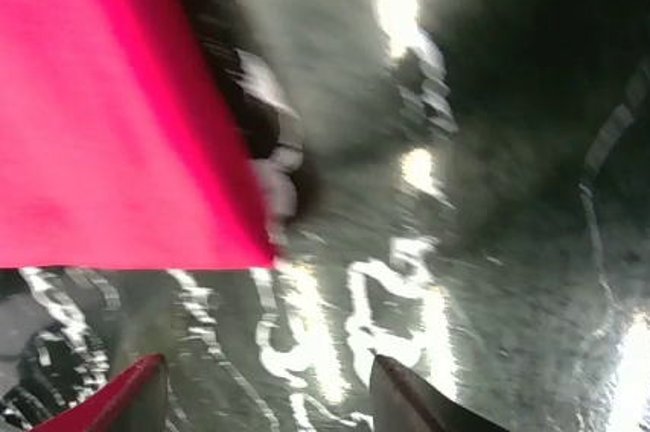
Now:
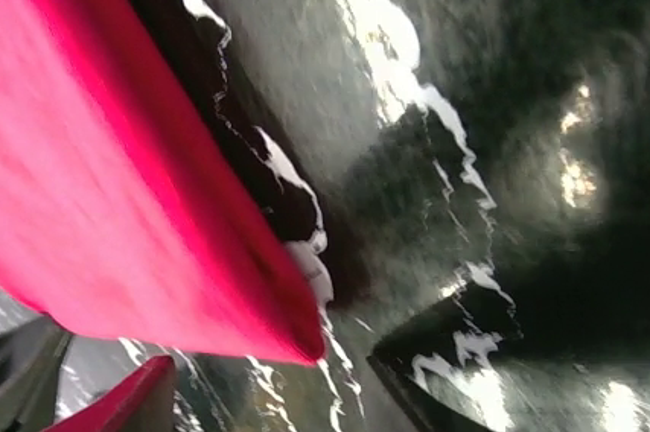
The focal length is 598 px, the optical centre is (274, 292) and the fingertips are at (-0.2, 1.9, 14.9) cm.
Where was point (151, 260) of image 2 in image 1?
[118, 175]
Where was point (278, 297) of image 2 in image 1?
[250, 210]
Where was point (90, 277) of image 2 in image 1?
[23, 197]
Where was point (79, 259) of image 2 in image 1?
[16, 177]
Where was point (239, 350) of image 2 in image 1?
[199, 261]
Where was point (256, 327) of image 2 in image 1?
[231, 238]
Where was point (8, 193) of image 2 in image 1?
out of view
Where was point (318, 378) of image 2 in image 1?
[253, 293]
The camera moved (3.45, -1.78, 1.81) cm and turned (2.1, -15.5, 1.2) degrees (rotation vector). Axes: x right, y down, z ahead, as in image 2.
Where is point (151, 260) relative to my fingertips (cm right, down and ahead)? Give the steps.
Match in image 1: (118, 175)
Lens distortion: small
With the camera's turn undone = (118, 175) rotated by (-2.1, 15.5, -1.2) degrees = (282, 203)
Parallax in x = 282 - 151 = 131 px
Pixels from centre = 282 - 274 = 8 px
Depth = (focal length × move right - pixels from centre × move ahead) / parallax = (598 × 3.45 - 8 × 1.81) / 131 = (2063.1 - 14.48) / 131 = 2048.62 / 131 = 15.6 cm
Right of the camera = (x - centre x) × depth / focal length = (151 - 274) × 15.6 / 598 = -3.2 cm
Down from the camera = (y - centre y) × depth / focal length = (260 - 292) × 15.6 / 598 = -0.8 cm
Offset = (right, down, depth) - fingertips = (-3.2, -0.8, 15.6) - (-0.2, 1.9, 14.9) = (-3.0, -2.7, 0.7) cm
Between the fingers? no
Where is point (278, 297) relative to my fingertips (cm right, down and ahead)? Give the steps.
Match in image 1: (250, 210)
Lens distortion: small
With the camera's turn undone = (250, 210) rotated by (-2.1, 15.5, -1.2) degrees = (412, 229)
Parallax in x = 412 - 278 = 134 px
Pixels from centre = 412 - 274 = 138 px
Depth = (focal length × move right - pixels from centre × move ahead) / parallax = (598 × 3.45 - 138 × 1.81) / 134 = (2063.1 - 249.78) / 134 = 1813.32 / 134 = 13.5 cm
Right of the camera = (x - centre x) × depth / focal length = (278 - 274) × 13.5 / 598 = 0.1 cm
Down from the camera = (y - centre y) × depth / focal length = (297 - 292) × 13.5 / 598 = 0.1 cm
Offset = (right, down, depth) - fingertips = (0.1, 0.1, 13.5) - (-0.2, 1.9, 14.9) = (0.3, -1.8, -1.4) cm
Between the fingers? no
